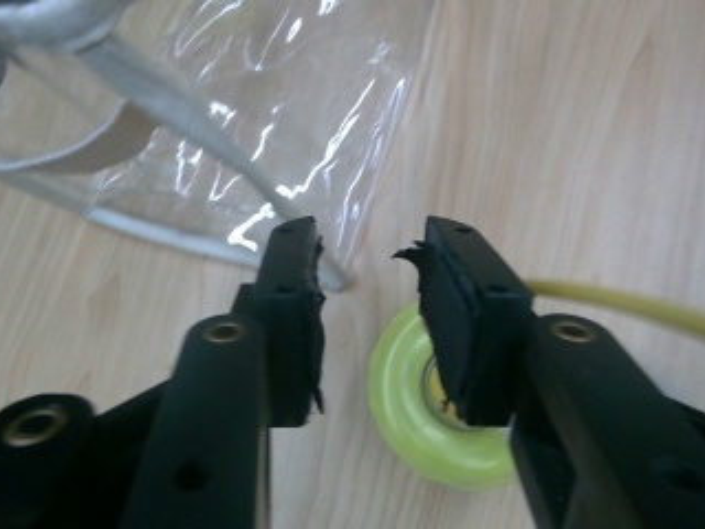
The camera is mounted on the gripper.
**Question:** Tell me how far into the scene pixel (71, 325) sits, measured from the camera.
**Answer:** 32.5 centimeters

**Question:** For this image, determine the depth of the wooden counter seen at (640, 142).
**Answer:** 27.0 centimeters

